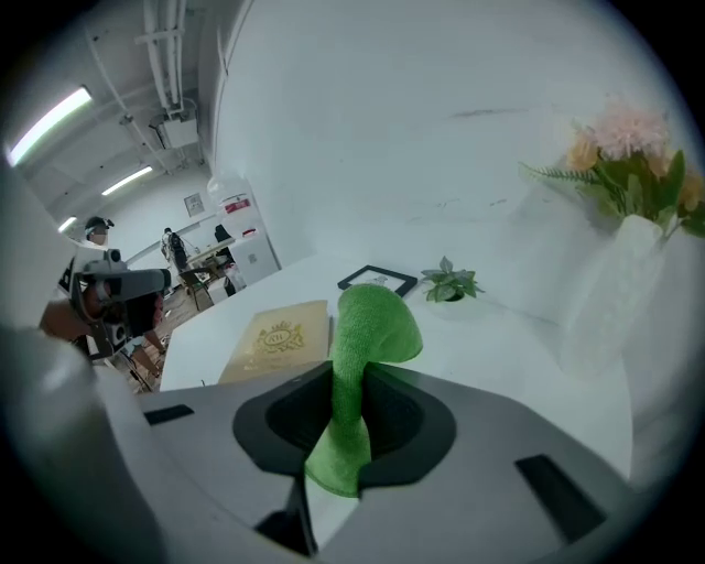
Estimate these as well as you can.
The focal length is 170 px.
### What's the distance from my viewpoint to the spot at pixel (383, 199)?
About 34 centimetres from the camera.

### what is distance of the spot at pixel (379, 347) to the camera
Looks like 10 centimetres.

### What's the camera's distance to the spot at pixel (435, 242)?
I'd estimate 30 centimetres.

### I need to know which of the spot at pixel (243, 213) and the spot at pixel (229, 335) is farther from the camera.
It would be the spot at pixel (243, 213).

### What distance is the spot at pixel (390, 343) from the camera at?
11 centimetres.

